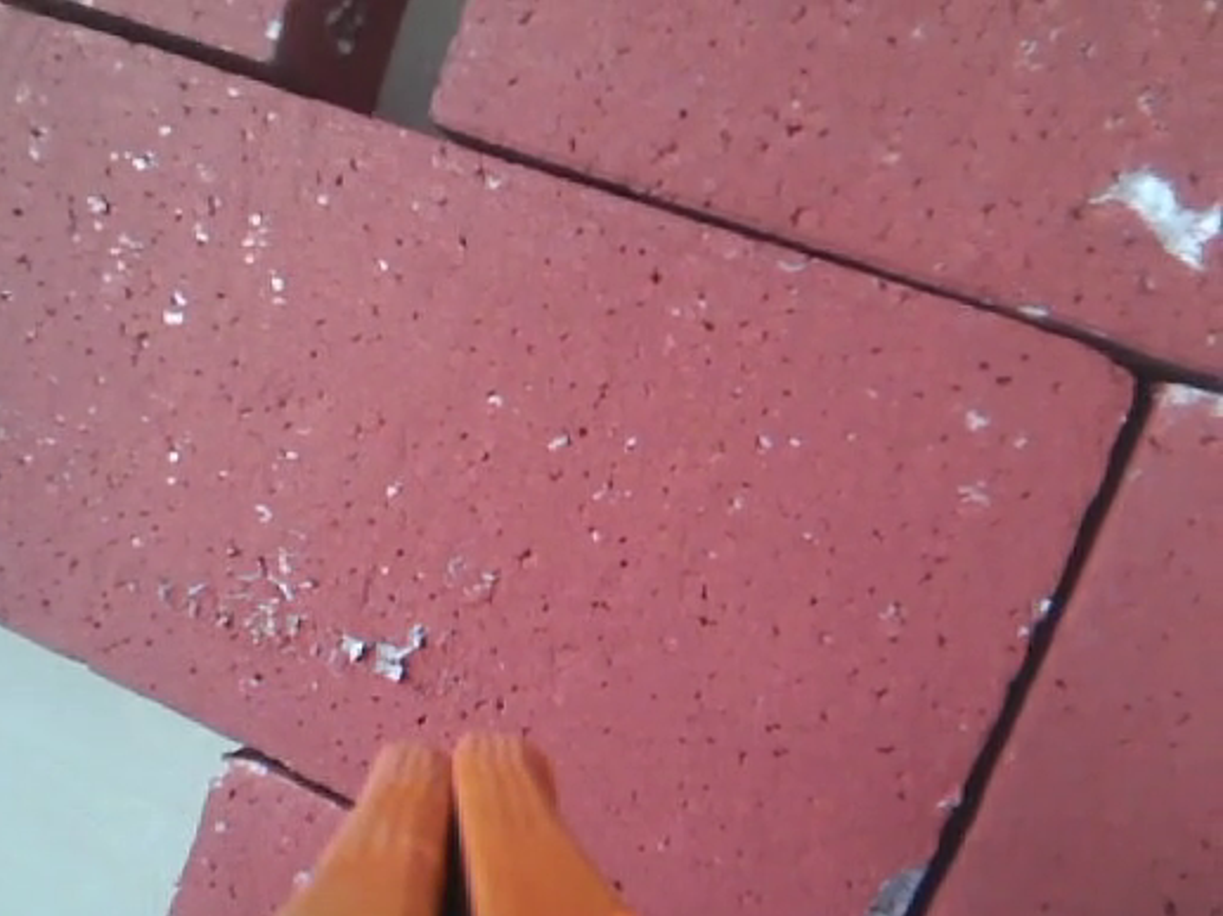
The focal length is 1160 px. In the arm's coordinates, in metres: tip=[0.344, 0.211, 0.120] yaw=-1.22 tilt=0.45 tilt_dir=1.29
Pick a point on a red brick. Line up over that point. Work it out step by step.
Red brick: pixel (720, 507)
Where the gripper would land: (632, 659)
Error right in the picture ≈ 0.014 m
Error up in the picture ≈ 0.027 m
Picture right, in the arm's axes = (cos(yaw), sin(yaw)) = (cos(-1.22), sin(-1.22)) = (0.344, -0.939)
Picture up, in the arm's axes = (-sin(yaw), cos(yaw)) = (0.939, 0.344)
Move = error right · picture right + error up · picture up = 0.014 · (0.344, -0.939) + 0.027 · (0.939, 0.344) = (0.030, -0.004) m
Target = tip + move = (0.344, 0.211) + (0.030, -0.004) = (0.374, 0.207) m
Distance to move = √(0.030² + (-0.004)²) = 0.030 m
Lined up before the move (within 0.02 m)? 0.030 ≥ 0.02, so no
